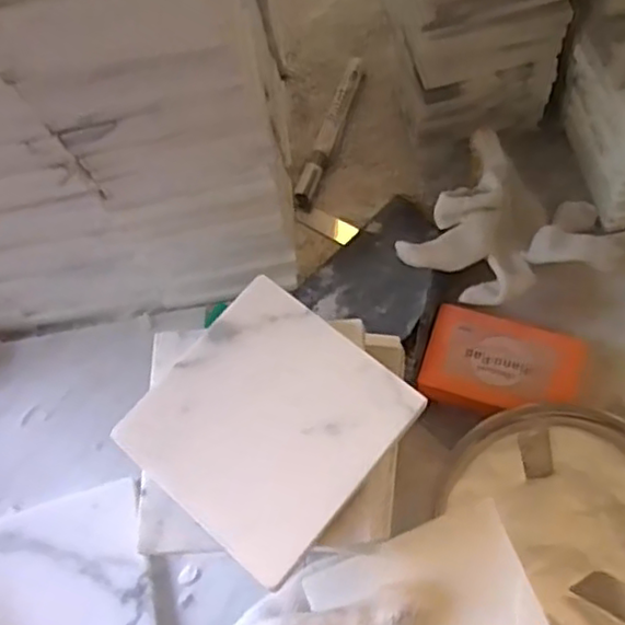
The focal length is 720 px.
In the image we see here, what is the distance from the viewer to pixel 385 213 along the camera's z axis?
55.2 cm

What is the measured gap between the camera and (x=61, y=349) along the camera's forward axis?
21.63 inches

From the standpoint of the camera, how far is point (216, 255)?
503 mm

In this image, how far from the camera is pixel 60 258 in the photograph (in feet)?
1.609

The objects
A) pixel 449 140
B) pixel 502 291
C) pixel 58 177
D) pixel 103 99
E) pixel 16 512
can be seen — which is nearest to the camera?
pixel 103 99

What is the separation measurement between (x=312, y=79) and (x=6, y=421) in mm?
371

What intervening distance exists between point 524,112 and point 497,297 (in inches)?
6.94

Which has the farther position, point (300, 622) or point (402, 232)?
point (402, 232)

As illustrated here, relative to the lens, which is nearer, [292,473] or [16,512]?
[292,473]

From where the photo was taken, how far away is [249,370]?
1.081 ft

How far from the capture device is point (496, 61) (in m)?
0.483

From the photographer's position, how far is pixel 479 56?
1.561 ft

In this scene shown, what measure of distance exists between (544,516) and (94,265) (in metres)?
0.332

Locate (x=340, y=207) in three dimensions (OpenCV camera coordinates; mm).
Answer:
(24, -87, 587)

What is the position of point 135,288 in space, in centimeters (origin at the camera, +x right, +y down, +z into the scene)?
(-12.8, -1.8, 52.7)

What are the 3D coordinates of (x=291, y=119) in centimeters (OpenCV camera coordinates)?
(-1.8, -16.3, 60.3)

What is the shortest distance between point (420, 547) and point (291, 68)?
1.451 ft

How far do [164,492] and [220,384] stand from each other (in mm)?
52

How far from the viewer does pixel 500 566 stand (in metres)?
0.332

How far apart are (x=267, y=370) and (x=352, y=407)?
0.141ft

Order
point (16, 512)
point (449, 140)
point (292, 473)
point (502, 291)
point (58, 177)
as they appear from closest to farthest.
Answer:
point (292, 473) → point (58, 177) → point (502, 291) → point (16, 512) → point (449, 140)

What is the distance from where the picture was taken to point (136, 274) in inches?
20.24

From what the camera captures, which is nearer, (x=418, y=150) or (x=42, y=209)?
(x=42, y=209)
